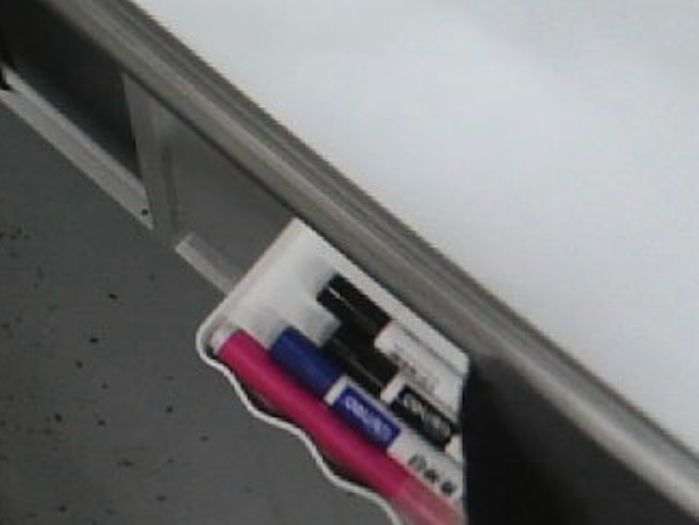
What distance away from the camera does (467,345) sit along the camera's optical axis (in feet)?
0.98

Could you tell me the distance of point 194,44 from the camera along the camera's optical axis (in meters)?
0.30

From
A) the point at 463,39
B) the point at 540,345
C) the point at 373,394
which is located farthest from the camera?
the point at 373,394

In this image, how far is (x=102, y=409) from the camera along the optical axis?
3.531 ft

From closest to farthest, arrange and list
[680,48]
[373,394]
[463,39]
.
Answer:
[680,48], [463,39], [373,394]

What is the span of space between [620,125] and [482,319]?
6.7 centimetres

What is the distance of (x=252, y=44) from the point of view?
0.29 metres

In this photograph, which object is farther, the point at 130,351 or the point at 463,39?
the point at 130,351

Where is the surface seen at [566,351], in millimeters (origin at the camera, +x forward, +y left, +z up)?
(293, -57, -23)

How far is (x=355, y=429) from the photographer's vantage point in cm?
43.7

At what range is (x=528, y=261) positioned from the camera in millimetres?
286

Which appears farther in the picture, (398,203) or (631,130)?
(398,203)

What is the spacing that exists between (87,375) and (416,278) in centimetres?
84.2

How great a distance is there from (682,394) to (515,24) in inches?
4.07

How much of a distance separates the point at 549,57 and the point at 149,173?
0.36 meters

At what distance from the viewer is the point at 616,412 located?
29.3cm

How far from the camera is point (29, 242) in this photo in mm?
1108

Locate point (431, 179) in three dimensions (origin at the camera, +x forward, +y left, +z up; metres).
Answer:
(0.288, -0.022, 0.022)

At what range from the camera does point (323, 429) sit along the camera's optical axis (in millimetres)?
434

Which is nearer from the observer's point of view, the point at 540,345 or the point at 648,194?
the point at 648,194

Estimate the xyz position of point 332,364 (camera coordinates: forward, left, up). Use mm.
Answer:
(441, 7, -42)

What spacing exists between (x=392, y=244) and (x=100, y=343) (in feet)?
2.77

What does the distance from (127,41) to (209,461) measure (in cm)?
81.6
